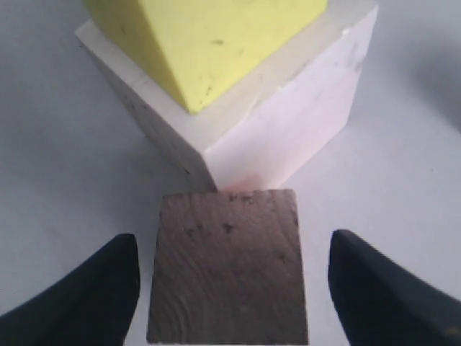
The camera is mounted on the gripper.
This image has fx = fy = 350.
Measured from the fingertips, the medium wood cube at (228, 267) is 0.5 centimeters away.
